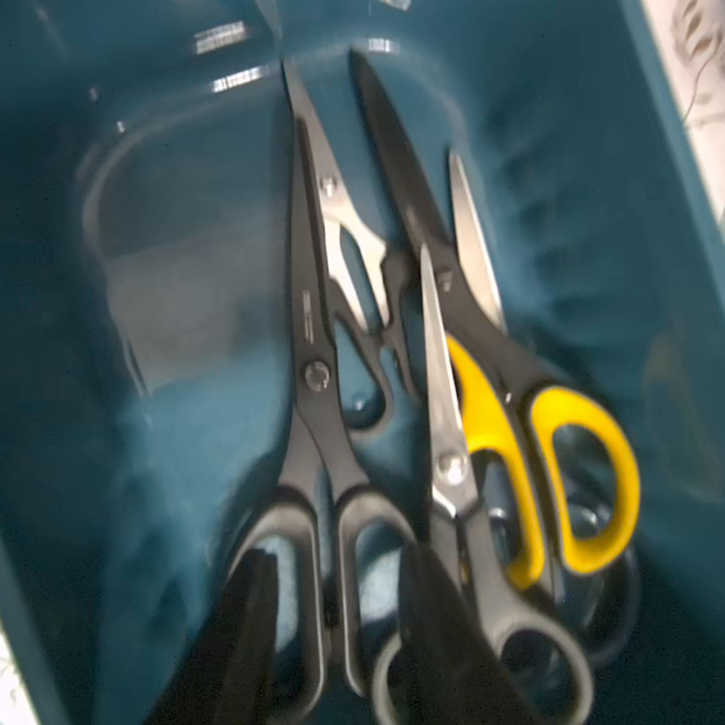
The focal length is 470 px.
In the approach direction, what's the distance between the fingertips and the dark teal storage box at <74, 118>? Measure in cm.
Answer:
8 cm
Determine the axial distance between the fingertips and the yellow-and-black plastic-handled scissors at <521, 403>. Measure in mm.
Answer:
49 mm
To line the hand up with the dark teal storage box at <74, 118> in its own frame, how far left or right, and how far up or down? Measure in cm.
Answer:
left: 7 cm, up: 7 cm
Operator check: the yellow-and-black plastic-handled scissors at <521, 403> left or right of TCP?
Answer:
right
